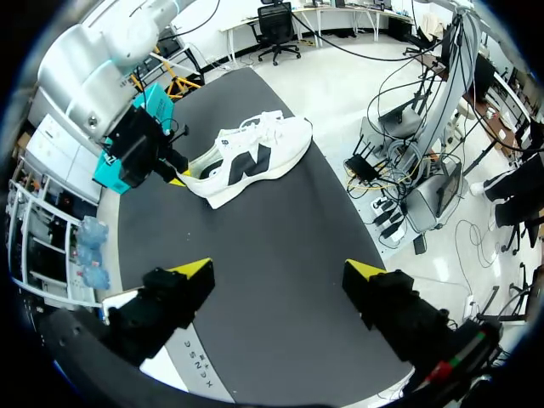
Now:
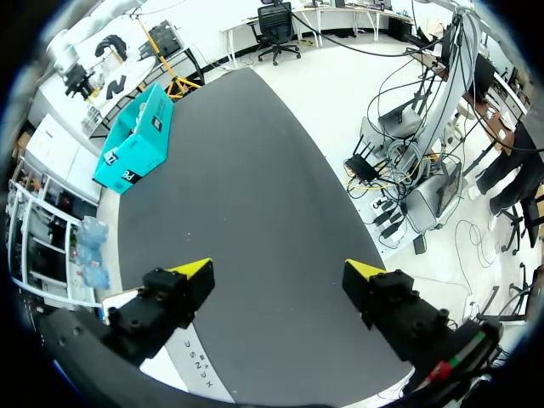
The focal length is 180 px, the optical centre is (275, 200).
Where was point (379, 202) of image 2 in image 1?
[379, 202]
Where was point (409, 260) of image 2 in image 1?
[409, 260]
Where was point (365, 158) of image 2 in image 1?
[365, 158]
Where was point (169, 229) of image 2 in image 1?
[169, 230]
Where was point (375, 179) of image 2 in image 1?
[375, 179]
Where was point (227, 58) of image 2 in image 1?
[227, 58]
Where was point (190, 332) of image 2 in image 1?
[190, 332]
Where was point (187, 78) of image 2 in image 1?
[187, 78]
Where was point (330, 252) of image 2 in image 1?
[330, 253]
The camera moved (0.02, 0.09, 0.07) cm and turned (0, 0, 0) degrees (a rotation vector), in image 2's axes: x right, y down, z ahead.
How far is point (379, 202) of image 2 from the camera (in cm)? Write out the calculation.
Same point in image 1: (379, 202)
Lens distortion: too large to triangulate
Depth ≈ 88.5 cm
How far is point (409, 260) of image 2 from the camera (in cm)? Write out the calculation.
Same point in image 1: (409, 260)
Lens distortion: too large to triangulate
Depth ≈ 83.4 cm
